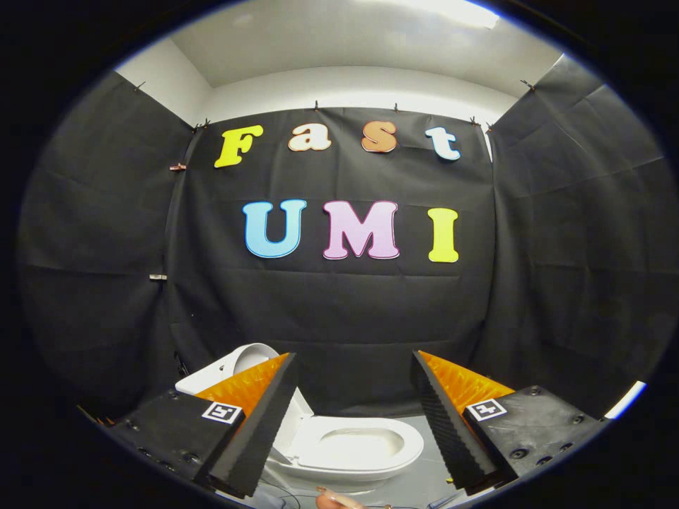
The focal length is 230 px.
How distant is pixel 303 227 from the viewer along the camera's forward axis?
1.09m

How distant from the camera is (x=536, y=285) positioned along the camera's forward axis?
0.71m

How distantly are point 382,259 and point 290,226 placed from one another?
0.47 meters

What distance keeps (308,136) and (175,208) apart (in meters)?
0.98

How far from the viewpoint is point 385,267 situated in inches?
39.90

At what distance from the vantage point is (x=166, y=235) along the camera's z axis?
1110mm

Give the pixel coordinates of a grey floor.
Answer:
(420, 481)

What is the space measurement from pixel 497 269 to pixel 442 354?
0.55 metres

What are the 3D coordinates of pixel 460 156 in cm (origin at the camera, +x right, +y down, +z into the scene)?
(71.4, -69.0, 114.2)

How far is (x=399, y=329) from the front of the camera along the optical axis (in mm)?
957

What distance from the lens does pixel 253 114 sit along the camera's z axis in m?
1.38

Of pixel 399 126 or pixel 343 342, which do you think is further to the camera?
pixel 399 126

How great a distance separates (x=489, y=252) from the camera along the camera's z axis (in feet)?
3.24

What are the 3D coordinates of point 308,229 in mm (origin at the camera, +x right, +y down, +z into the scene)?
(-149, -137, 1084)

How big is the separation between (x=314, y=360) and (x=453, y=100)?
2.28 m

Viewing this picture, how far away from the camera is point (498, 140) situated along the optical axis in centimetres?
98.5

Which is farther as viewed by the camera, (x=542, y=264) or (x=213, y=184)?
(x=213, y=184)

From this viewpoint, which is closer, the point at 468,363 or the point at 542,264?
the point at 542,264
